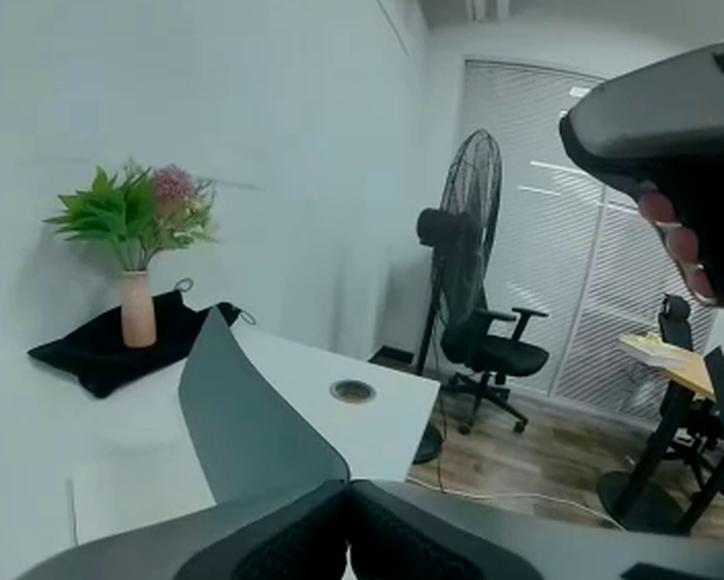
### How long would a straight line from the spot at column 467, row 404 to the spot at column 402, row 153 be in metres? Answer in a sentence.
The segment joining the spot at column 467, row 404 and the spot at column 402, row 153 has a length of 1.61 m.

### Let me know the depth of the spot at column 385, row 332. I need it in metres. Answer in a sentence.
As far as I can tell, the spot at column 385, row 332 is 2.31 m from the camera.

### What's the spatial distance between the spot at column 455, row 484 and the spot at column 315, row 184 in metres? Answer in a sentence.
Going straight from the spot at column 455, row 484 to the spot at column 315, row 184 covers 1.32 m.

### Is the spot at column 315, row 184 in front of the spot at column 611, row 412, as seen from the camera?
Yes.

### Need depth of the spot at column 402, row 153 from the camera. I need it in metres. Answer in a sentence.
From the lens, the spot at column 402, row 153 is about 1.90 m away.

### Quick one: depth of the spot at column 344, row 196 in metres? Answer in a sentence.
The distance between the lens and the spot at column 344, row 196 is 1.32 m.

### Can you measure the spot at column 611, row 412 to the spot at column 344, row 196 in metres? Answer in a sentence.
From the spot at column 611, row 412 to the spot at column 344, row 196 it is 2.33 m.

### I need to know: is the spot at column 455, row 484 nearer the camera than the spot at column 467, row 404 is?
Yes.

